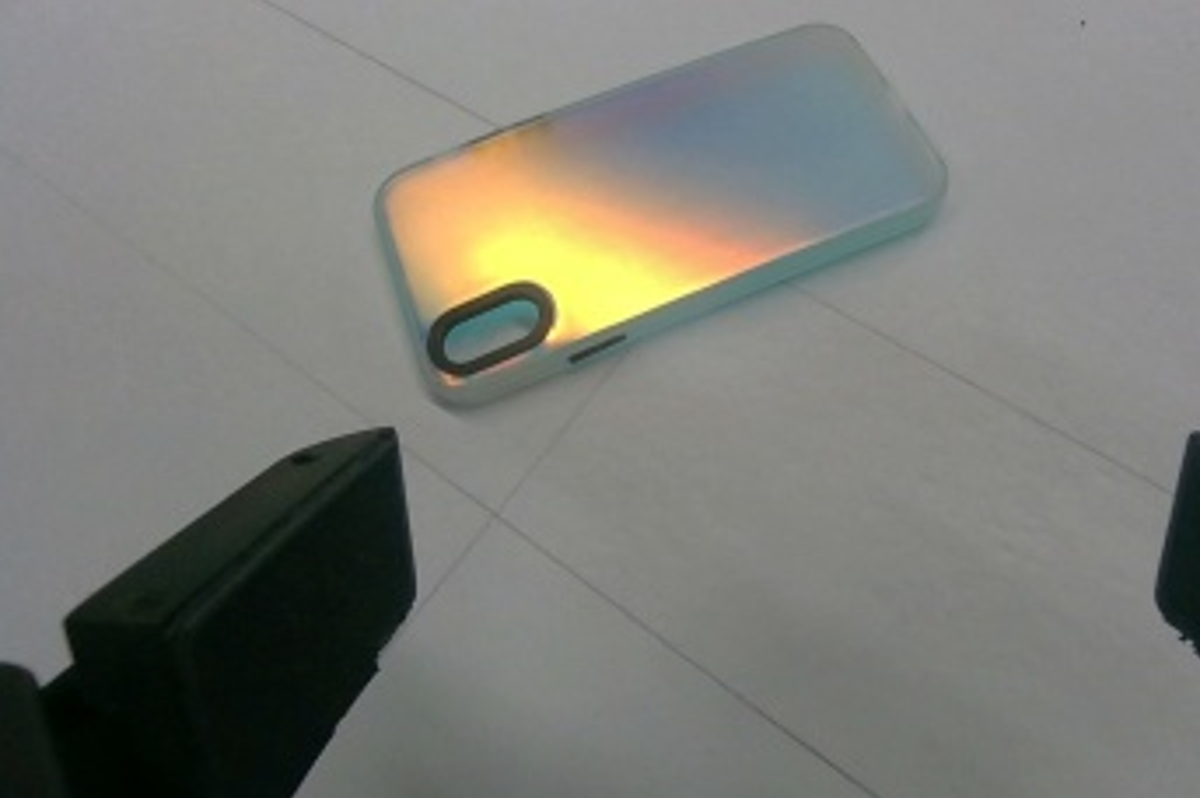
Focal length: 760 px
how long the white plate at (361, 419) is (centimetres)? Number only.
Can't see any white plate
Give a pixel on a phone case, and its distance along the optical axis in centimetres.
(662, 204), 20.9 centimeters
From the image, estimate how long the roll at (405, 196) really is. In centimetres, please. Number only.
Can't see any roll
